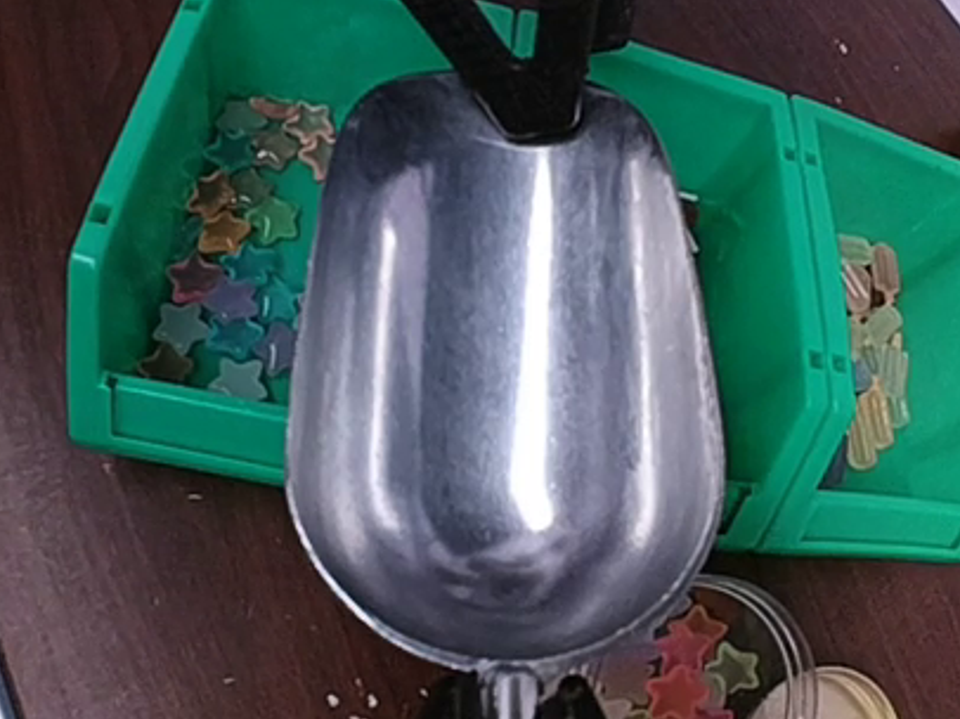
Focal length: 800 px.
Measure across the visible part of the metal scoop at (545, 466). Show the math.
Real size ≈ 5.6 cm
Edge pixels: (289, 441), (719, 484)
Size in the image = √((719 - 289)² + (484 - 441)²) = 432 px
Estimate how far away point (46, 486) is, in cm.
24.5
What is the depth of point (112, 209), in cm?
21.8
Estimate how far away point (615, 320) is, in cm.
12.2
